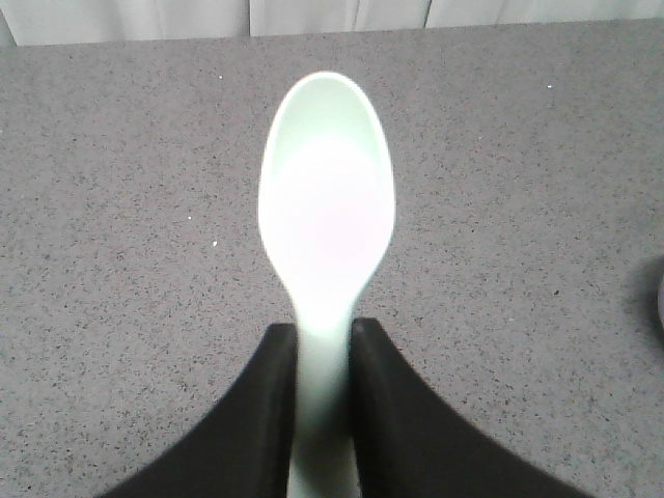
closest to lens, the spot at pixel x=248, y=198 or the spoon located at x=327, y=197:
the spoon located at x=327, y=197
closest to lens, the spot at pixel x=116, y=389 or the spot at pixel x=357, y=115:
the spot at pixel x=357, y=115
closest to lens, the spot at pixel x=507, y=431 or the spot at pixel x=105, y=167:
the spot at pixel x=507, y=431
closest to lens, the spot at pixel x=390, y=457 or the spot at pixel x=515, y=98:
the spot at pixel x=390, y=457
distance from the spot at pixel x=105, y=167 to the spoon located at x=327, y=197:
17.2 inches
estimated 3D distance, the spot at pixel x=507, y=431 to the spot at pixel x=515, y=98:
15.0 inches
